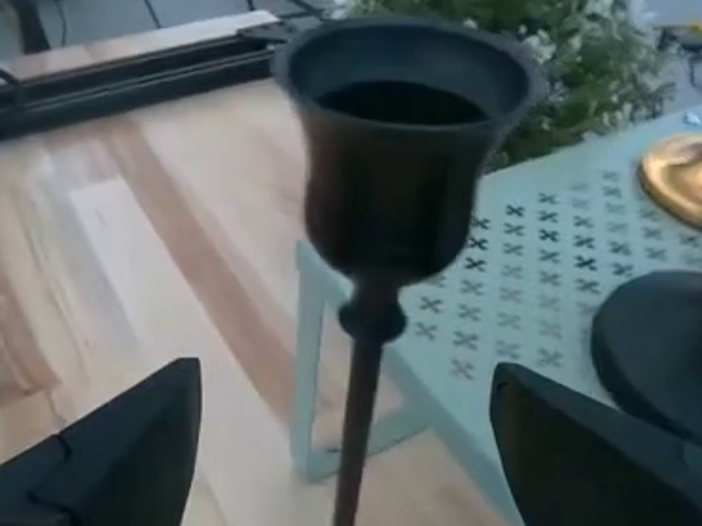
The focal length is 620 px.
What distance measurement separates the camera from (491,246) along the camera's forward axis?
205 mm

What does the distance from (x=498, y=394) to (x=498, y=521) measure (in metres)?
0.193

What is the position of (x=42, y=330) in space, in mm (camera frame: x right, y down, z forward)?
(-179, 39, 340)

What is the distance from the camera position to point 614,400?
0.161 m

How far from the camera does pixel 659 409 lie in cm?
15.0

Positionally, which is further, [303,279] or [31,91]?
[31,91]

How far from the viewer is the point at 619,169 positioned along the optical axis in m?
0.246

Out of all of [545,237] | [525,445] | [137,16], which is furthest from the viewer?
[137,16]

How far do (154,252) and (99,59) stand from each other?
0.319 meters

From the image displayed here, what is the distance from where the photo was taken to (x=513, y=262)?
0.654ft

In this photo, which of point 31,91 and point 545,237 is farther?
point 31,91

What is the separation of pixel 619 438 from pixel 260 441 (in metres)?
0.238

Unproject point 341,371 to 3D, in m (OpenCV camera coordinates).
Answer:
(-0.006, 0.058, 0.331)

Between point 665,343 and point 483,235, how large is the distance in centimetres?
6.6

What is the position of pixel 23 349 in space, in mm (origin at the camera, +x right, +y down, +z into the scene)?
(-185, 48, 329)

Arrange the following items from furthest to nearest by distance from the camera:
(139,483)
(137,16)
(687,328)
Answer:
(137,16), (687,328), (139,483)

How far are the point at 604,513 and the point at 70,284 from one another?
359 millimetres

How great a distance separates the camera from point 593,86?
0.279 m

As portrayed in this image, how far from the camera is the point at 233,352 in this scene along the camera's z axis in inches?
13.29

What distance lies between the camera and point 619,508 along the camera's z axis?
0.075m

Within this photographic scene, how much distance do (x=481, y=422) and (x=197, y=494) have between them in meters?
0.170

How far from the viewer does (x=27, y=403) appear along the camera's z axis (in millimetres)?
301
